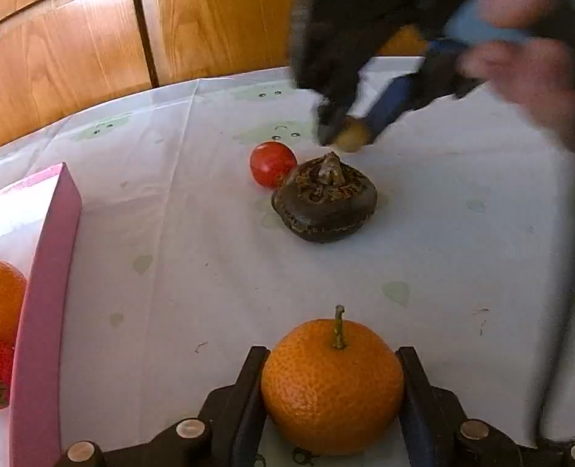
Going straight from the dark brown wrinkled fruit at (325, 199) to point (188, 191) covers 9.4cm.
Subtracting the depth of the orange mandarin at (332, 393) from that of the pink tray at (46, 298) gives 4.9cm.
In this image, the depth of the dark brown wrinkled fruit at (325, 199) is roughly 16.4cm.
By my estimate, the red tomato at (273, 164) is 20.1cm from the camera.
The range from the camera to point (441, 140) is 24.3cm.
Point (443, 223) sits 17.4cm from the camera.
